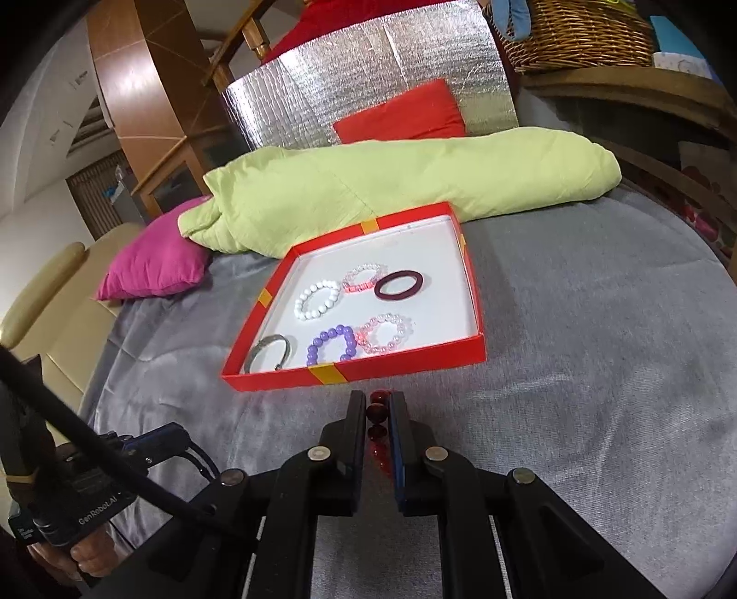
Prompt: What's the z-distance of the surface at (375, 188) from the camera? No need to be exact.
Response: Close to 0.40m.

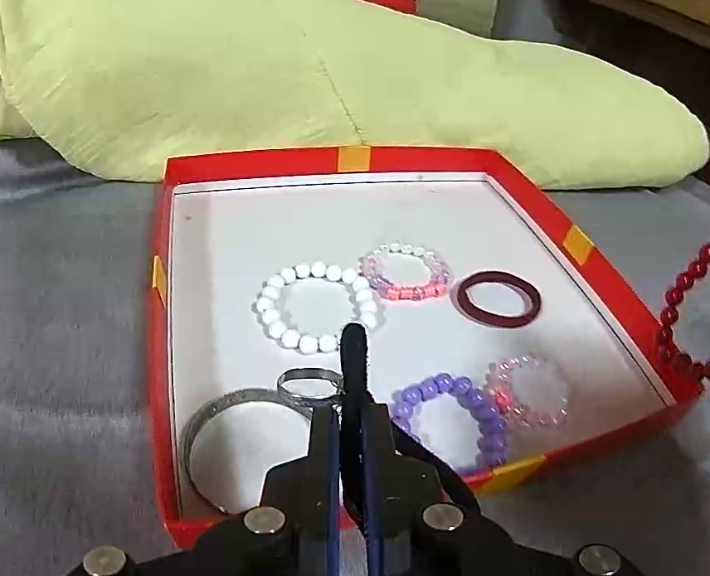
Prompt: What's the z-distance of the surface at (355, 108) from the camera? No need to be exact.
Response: Close to 0.38m.

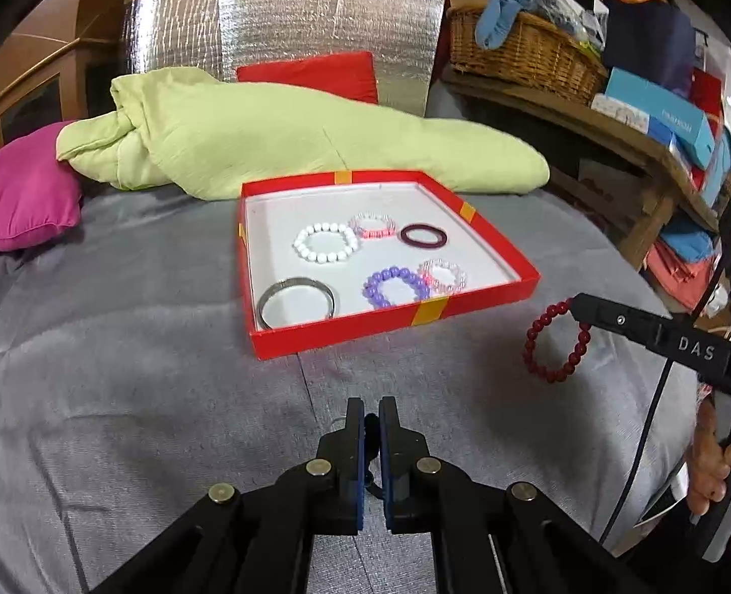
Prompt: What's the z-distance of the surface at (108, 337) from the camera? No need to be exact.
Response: Close to 0.20m.

